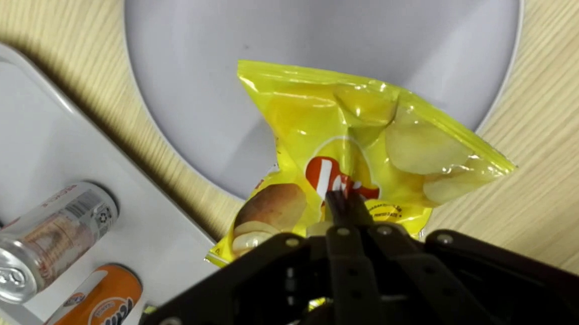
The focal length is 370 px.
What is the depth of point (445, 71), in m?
0.247
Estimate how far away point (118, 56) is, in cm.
29.4
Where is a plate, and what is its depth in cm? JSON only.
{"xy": [435, 46], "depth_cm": 24.3}
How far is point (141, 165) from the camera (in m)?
0.331
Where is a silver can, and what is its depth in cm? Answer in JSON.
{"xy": [31, 251], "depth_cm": 26.4}
